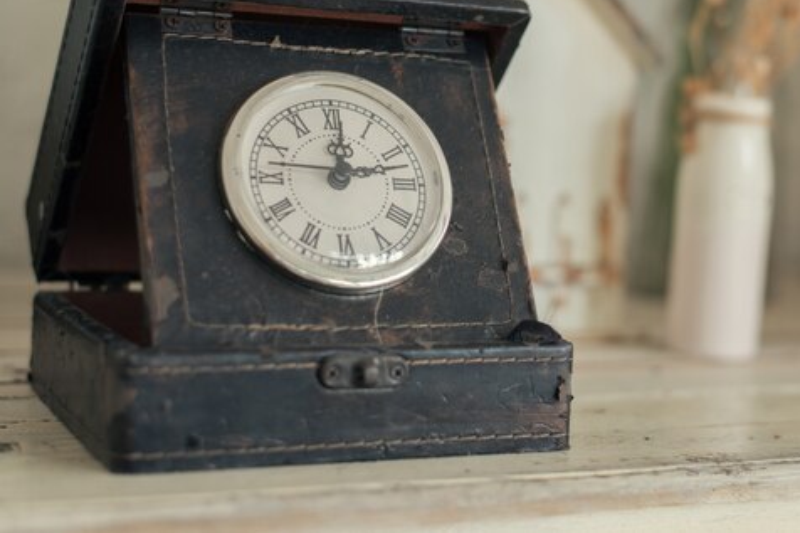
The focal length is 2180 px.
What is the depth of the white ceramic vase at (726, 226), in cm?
79.8
